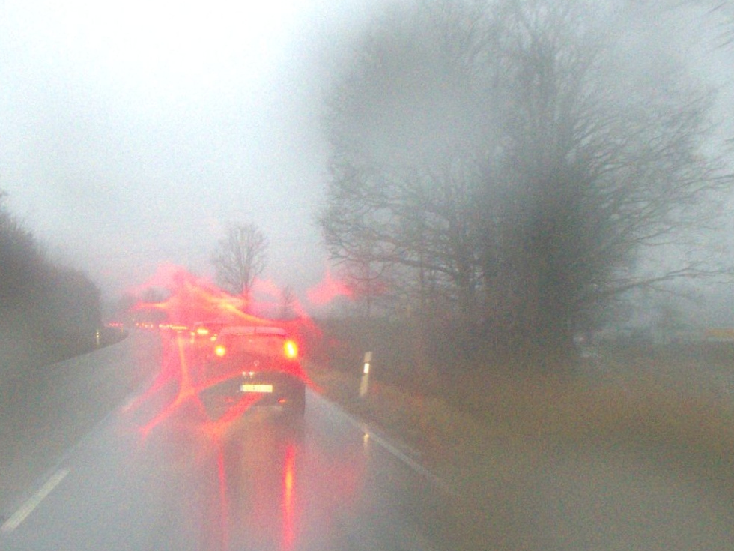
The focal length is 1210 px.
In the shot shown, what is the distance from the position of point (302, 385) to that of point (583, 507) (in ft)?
30.7

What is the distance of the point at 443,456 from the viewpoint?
1466 centimetres

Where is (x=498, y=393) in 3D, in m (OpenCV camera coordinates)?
(5.05, 4.37, 47.38)

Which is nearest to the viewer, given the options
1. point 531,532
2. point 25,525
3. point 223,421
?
point 25,525

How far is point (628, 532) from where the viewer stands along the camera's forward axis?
9.41 meters

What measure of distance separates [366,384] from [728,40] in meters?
12.9

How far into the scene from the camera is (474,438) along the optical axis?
50.0 ft

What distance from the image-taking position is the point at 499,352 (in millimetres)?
46348

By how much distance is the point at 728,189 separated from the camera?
13.2 m

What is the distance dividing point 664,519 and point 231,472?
1009cm

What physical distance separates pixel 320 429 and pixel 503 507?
8165 millimetres

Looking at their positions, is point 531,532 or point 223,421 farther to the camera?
point 223,421

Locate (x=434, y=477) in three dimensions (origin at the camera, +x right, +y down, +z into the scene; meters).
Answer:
(0.72, 2.05, 12.93)

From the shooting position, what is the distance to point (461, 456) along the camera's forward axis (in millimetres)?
14294

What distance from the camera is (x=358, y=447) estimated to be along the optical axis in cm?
2474

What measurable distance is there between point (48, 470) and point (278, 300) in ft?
23.5

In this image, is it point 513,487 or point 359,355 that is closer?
point 513,487

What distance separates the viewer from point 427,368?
4786cm

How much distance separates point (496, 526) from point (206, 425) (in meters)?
9.50

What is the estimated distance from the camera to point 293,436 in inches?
740

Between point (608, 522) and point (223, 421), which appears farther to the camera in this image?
point (223, 421)

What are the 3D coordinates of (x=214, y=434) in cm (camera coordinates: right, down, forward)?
(-237, 235, 1861)

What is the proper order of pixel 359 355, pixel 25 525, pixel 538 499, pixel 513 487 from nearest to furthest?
pixel 25 525, pixel 538 499, pixel 513 487, pixel 359 355
